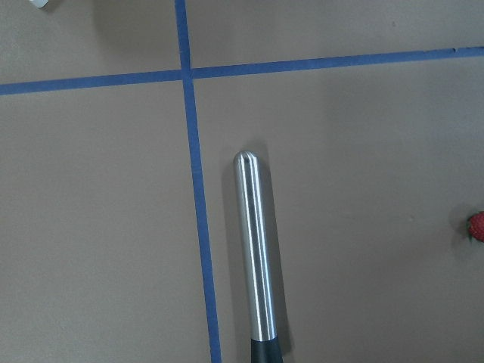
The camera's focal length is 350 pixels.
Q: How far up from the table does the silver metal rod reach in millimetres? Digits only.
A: 17
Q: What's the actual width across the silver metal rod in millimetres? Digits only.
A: 21
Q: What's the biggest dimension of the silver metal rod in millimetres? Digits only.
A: 175
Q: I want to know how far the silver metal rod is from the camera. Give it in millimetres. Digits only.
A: 323
